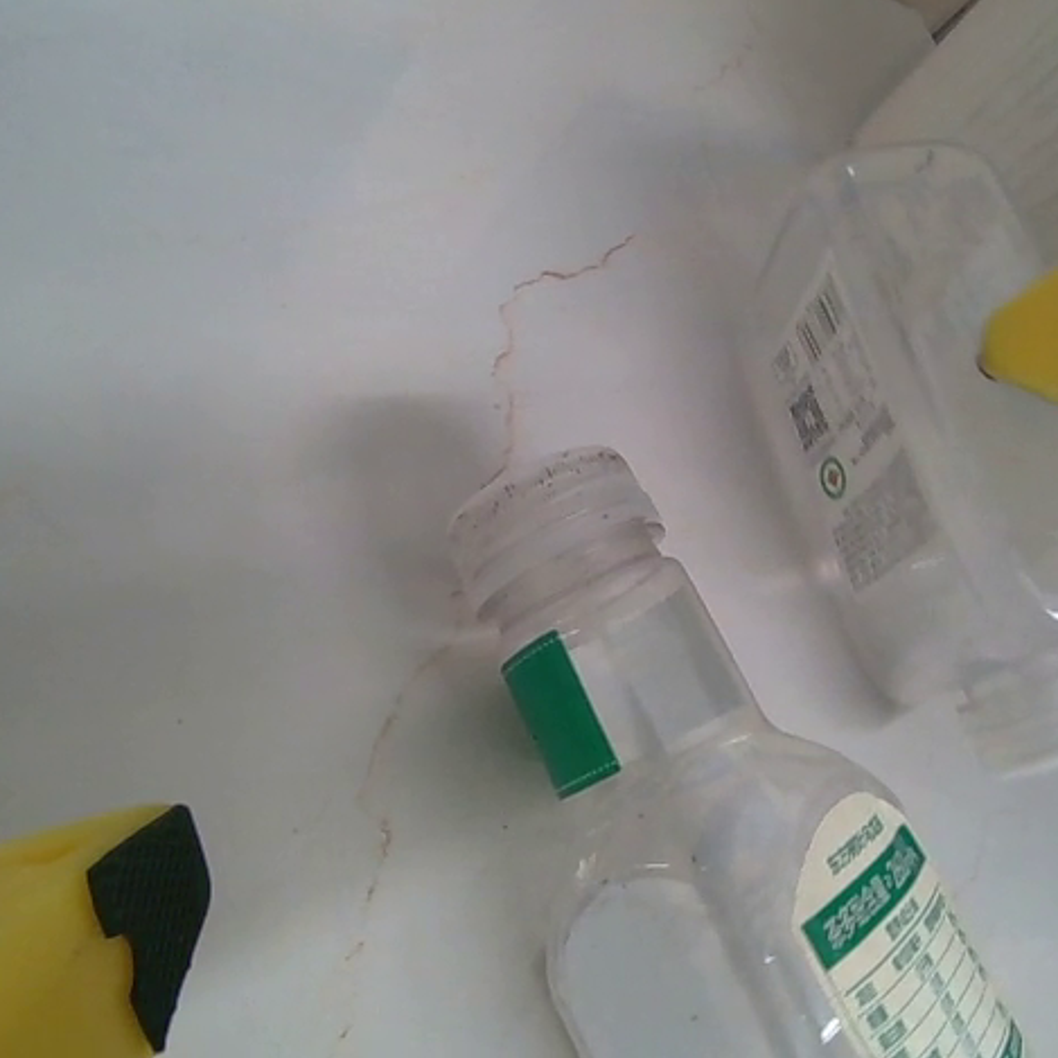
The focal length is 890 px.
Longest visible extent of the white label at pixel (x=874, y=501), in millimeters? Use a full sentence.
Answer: At full length, the white label at pixel (x=874, y=501) measures close to 75 millimeters.
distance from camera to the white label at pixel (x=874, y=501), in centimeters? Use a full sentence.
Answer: Looking through the camera, the white label at pixel (x=874, y=501) is about 23.3 centimeters away.
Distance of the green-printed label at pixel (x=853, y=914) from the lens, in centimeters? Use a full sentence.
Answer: The distance between the lens and the green-printed label at pixel (x=853, y=914) is 13.4 centimeters.
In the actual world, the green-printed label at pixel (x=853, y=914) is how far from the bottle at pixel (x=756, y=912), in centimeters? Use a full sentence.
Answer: The direct distance between the green-printed label at pixel (x=853, y=914) and the bottle at pixel (x=756, y=912) works out to 1.6 centimeters.
